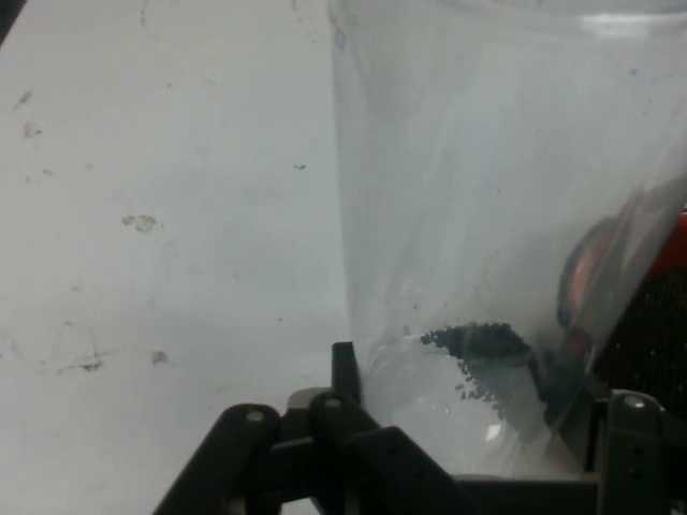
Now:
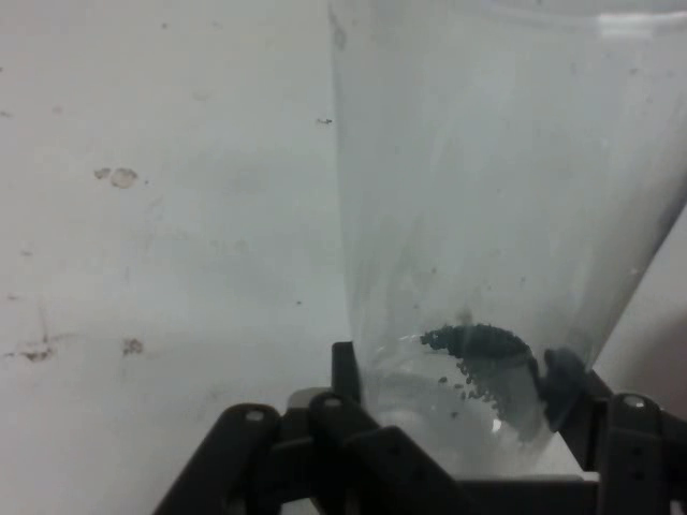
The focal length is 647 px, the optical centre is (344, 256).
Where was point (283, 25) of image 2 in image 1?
[267, 79]
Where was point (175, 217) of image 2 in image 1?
[186, 254]
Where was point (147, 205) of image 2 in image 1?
[164, 245]
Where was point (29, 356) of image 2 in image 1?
[85, 367]
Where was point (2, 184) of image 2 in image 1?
[52, 231]
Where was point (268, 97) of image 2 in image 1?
[256, 146]
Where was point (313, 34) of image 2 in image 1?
[292, 87]
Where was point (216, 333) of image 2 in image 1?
[220, 345]
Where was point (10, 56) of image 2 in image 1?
[46, 118]
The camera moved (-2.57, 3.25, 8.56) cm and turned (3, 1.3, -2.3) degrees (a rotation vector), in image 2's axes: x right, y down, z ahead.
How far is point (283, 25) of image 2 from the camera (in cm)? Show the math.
Match in image 1: (267, 79)
Lens distortion: small
Corrected for the turn = (267, 79) rotated by (-3, -1.3, 2.3) degrees = (260, 111)
Shift in y = 111 - 25 = 86 px
Pixels from centre = 111 - 256 = -145 px
Depth = (focal length * move down - pixels from centre * move ahead) / shift = (647 * 3.25 - (-145) * 8.56) / 86 = (2102.75 - (-1241.2)) / 86 = 3343.95 / 86 = 38.9 cm
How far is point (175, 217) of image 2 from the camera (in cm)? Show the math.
Match in image 1: (186, 254)
Lens distortion: small
Corrected for the turn = (186, 254) rotated by (-3, -1.3, 2.3) degrees = (170, 281)
Shift in y = 281 - 217 = 64 px
Pixels from centre = 281 - 256 = 25 px
Depth = (focal length * move down - pixels from centre * move ahead) / shift = (647 * 3.25 - 25 * 8.56) / 64 = (2102.75 - 214) / 64 = 1888.75 / 64 = 29.5 cm
